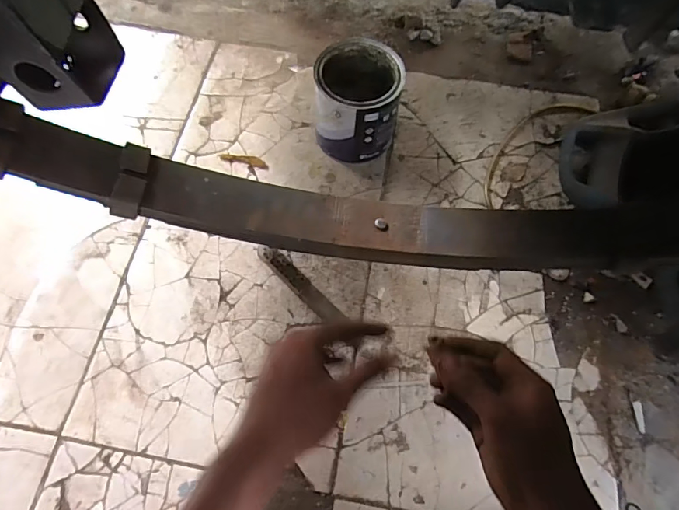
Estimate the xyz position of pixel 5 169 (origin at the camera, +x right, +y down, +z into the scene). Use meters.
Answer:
(-0.296, -0.076, 0.385)

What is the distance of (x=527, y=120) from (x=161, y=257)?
2.405ft

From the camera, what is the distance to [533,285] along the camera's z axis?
74.3cm

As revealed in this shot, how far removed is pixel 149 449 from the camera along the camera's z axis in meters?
0.626

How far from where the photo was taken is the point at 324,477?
0.620 m

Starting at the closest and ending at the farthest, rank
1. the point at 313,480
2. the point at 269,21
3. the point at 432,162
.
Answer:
1. the point at 313,480
2. the point at 432,162
3. the point at 269,21

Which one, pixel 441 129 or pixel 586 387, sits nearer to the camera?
pixel 586 387

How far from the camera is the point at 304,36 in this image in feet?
3.101

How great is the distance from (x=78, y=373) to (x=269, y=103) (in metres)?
0.585

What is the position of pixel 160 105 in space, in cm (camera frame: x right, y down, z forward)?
(-35.3, -29.5, 85.7)

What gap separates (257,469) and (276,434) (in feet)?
0.078

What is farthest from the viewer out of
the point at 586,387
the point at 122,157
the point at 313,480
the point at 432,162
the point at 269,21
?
the point at 269,21

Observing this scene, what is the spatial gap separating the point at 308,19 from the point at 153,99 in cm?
38.1

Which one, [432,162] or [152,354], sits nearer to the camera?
[152,354]

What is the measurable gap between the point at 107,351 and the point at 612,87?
1.038 metres

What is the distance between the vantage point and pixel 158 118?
846mm

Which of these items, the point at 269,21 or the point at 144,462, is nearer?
the point at 144,462

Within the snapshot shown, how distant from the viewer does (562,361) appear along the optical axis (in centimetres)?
69.6

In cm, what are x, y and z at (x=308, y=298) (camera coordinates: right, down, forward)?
(-5.0, 7.0, 70.4)

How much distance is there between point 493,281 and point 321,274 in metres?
0.295

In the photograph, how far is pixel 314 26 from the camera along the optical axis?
3.135 ft

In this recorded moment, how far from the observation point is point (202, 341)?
69.2 centimetres

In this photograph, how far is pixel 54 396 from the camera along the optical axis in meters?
0.654
